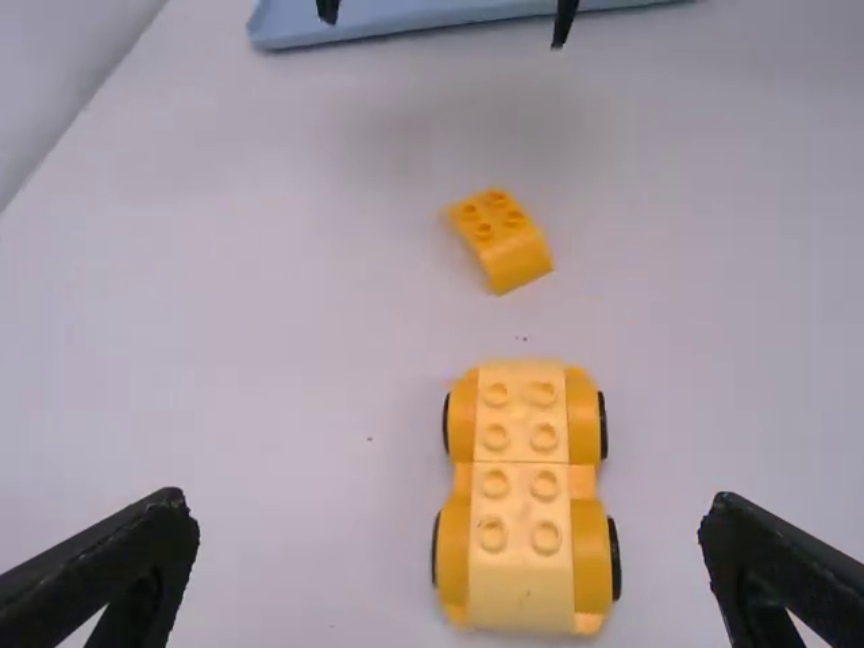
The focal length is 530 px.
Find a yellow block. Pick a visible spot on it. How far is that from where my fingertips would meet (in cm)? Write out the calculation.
Where the fingertips would meet: pixel (446, 520), depth ≈ 9.5 cm
Yellow block: pixel (510, 250), depth ≈ 25.4 cm
Ahead = object depth − fingertip depth = 25.4 − 9.5 = 15.9 cm
Right of the fingertips ≈ 3.2 cm
Down from the fingertips ≈ -7.2 cm
Total distance = √(ahead² + right² + down²) = √(15.9² + 3.2² + (-7.2)²) = 17.7 cm
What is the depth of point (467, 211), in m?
0.275
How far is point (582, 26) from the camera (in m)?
0.386
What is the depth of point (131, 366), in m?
0.280
